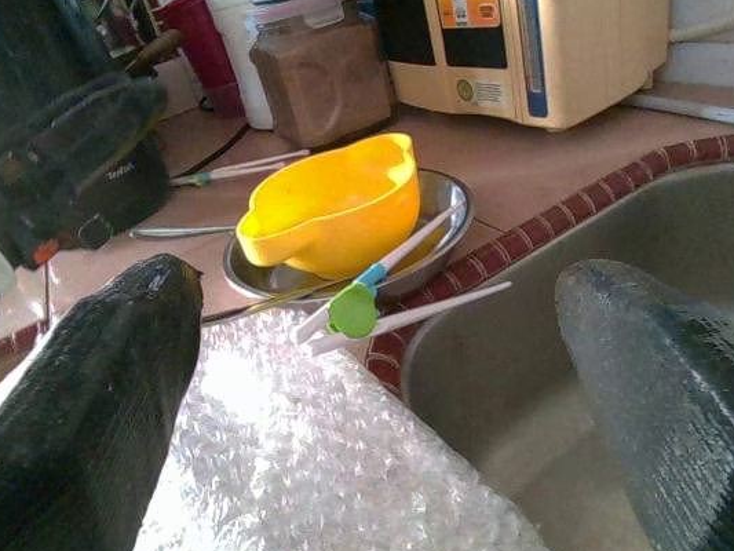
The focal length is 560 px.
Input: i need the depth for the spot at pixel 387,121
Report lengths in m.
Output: 0.583 m
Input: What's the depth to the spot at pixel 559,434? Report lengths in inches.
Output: 16.0 in
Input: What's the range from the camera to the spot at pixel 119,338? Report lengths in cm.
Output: 6.9 cm
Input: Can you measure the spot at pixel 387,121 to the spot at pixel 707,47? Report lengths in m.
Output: 0.294 m
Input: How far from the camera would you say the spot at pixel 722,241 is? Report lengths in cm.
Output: 40.2 cm
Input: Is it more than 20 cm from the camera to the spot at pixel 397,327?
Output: yes
